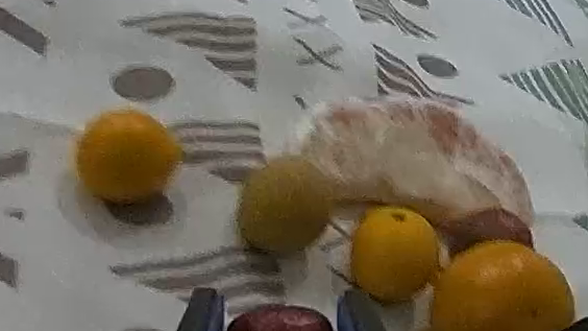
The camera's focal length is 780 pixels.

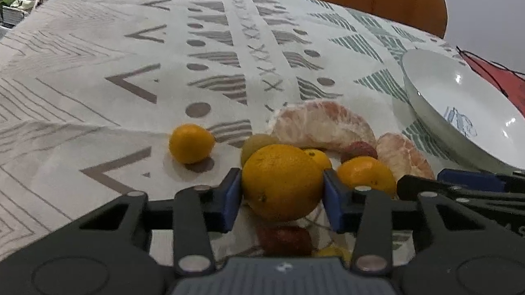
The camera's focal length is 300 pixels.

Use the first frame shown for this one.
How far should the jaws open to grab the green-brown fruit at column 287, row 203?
2.7 cm
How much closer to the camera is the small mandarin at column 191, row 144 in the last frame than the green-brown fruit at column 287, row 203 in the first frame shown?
3.0 cm
